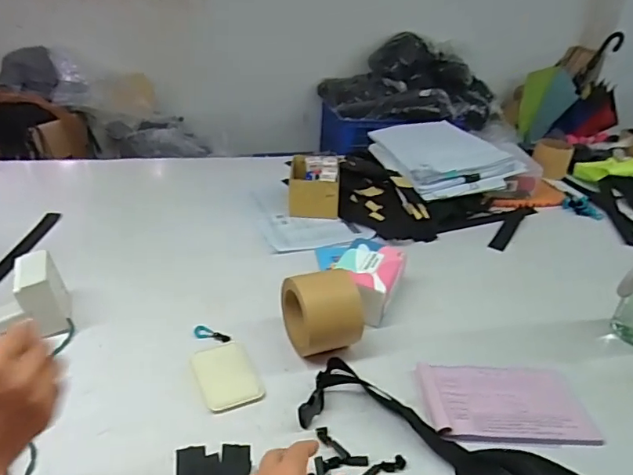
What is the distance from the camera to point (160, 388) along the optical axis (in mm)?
608

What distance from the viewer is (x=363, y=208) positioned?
1003 mm

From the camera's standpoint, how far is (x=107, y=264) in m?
0.821

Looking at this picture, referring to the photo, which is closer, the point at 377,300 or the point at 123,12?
the point at 377,300

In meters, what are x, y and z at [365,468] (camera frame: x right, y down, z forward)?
(0.051, 0.244, 0.532)

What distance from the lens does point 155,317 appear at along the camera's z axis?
2.353 ft

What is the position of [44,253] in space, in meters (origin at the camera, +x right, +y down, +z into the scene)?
(-0.375, 0.022, 0.674)

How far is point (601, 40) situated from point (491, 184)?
154.6 cm

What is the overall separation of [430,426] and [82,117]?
6.194 ft

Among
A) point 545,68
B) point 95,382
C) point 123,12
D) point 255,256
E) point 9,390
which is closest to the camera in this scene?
point 9,390

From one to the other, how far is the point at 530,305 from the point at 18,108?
1817 mm

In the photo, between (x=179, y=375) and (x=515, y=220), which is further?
(x=515, y=220)

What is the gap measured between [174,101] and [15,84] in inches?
23.51

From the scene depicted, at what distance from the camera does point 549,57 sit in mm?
2295

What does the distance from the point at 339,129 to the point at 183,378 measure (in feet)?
5.327

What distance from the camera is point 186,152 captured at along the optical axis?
1999 millimetres

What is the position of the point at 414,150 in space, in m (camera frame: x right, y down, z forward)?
(0.209, -0.187, 1.077)

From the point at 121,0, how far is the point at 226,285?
64.78 inches

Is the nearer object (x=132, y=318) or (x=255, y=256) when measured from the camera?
(x=132, y=318)

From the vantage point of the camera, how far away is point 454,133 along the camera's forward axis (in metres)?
1.131

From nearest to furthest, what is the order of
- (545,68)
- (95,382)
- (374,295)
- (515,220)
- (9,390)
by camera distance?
(9,390), (95,382), (374,295), (515,220), (545,68)

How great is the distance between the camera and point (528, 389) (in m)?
0.626

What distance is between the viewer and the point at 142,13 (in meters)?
1.970
